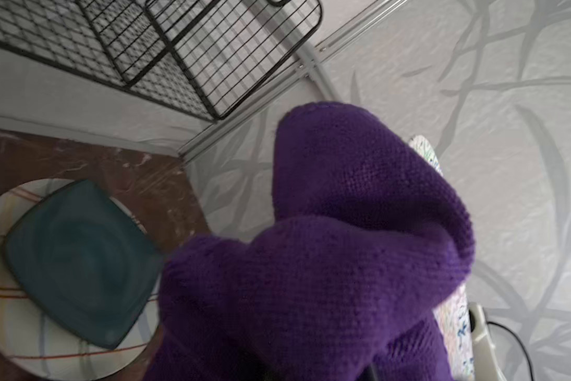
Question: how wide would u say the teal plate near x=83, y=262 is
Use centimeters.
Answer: Approx. 18.8 cm.

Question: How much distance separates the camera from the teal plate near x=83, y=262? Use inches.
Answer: Approx. 17.9 in.

